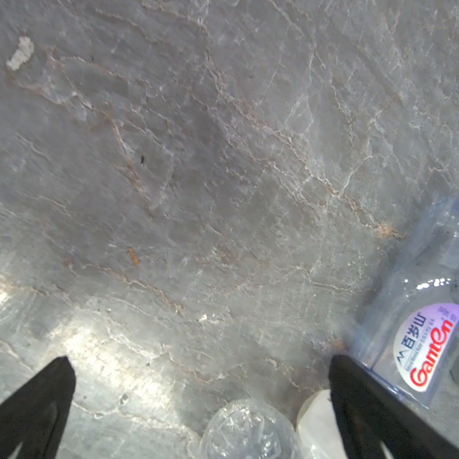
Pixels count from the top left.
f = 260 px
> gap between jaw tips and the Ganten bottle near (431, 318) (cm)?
19 cm
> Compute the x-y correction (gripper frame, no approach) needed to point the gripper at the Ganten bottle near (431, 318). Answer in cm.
17 cm right, then 5 cm down
